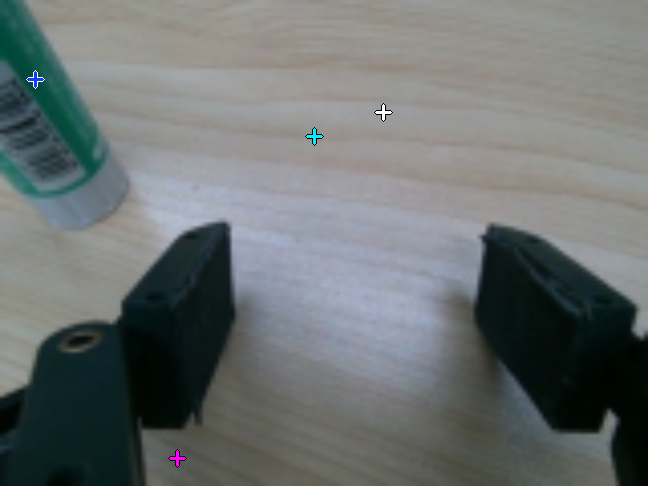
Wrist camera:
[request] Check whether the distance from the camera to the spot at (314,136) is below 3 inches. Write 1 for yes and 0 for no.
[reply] 0
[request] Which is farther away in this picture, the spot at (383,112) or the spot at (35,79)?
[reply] spot at (383,112)
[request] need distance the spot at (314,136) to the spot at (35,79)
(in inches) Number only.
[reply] 2.9
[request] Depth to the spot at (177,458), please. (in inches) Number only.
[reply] 3.6
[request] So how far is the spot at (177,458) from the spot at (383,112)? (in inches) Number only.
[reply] 4.4
